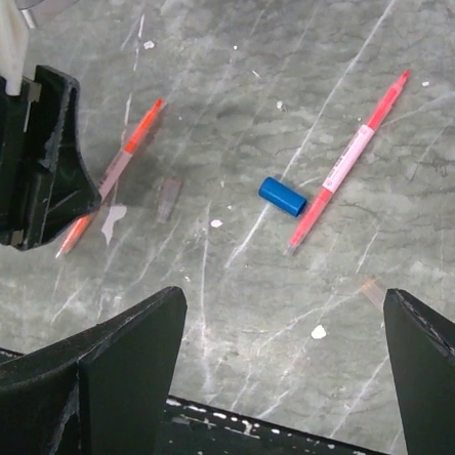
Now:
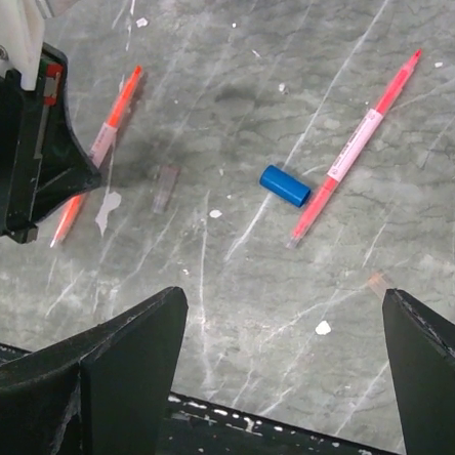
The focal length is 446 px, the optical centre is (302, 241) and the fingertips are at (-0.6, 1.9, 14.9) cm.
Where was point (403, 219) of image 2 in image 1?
[394, 227]
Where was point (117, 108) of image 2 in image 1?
[135, 135]
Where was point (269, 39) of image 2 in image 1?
[267, 60]
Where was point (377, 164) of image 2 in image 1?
[369, 176]
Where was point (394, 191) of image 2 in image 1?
[385, 201]
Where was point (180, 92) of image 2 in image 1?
[184, 109]
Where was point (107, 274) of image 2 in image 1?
[111, 281]
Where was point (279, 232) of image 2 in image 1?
[276, 240]
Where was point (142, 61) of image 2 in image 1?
[149, 81]
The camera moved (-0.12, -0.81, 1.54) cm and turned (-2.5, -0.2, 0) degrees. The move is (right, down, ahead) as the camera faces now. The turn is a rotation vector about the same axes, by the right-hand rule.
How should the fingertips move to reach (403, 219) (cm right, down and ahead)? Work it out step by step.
In image 1: (394, 227)
Lens distortion: small, but the parallax is too slight for a reliable depth
Estimated depth ≈ 28.2 cm
Right of the camera = (x - centre x) * depth / focal length = (403 - 302) * 28.2 / 446 = 6.4 cm
Down from the camera = (y - centre y) * depth / focal length = (219 - 241) * 28.2 / 446 = -1.4 cm
Offset = (right, down, depth) - fingertips = (6.4, -1.4, 28.2) - (-0.6, 1.9, 14.9) = (7.0, -3.3, 13.3) cm
Between the fingers? no
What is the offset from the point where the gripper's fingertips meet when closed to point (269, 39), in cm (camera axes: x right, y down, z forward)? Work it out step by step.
In image 1: (267, 60)
Lens distortion: small
Without the rotation = (267, 60) rotated by (2.5, 0.2, 0) degrees = (268, 37)
Parallax in y = 37 - 39 = -2 px, too small to triangulate
Estimated depth ≈ 29.0 cm
Right of the camera = (x - centre x) * depth / focal length = (269 - 302) * 29.0 / 446 = -2.1 cm
Down from the camera = (y - centre y) * depth / focal length = (39 - 241) * 29.0 / 446 = -13.1 cm
Offset = (right, down, depth) - fingertips = (-2.1, -13.1, 29.0) - (-0.6, 1.9, 14.9) = (-1.5, -15.0, 14.1) cm
Between the fingers? no
